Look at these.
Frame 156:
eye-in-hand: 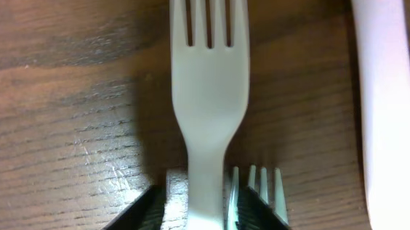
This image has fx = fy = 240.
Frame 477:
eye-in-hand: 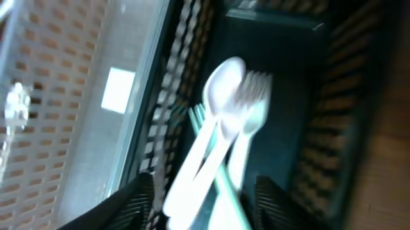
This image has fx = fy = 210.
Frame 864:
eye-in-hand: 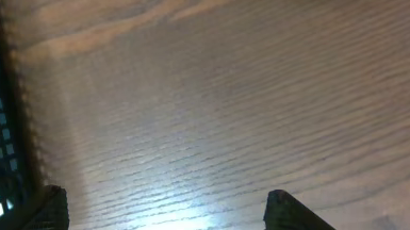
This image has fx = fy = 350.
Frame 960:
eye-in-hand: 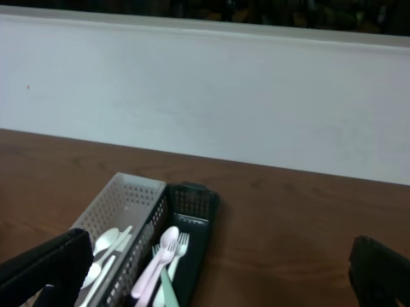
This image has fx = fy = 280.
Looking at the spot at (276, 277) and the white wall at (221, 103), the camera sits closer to the spot at (276, 277).
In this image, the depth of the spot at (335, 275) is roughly 539 millimetres.
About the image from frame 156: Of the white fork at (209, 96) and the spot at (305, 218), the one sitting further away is the spot at (305, 218).
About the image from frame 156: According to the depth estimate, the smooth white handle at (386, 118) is 86 millimetres from the camera.
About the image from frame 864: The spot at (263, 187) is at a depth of 268 millimetres.
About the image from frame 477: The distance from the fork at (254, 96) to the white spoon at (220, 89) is 31 millimetres.
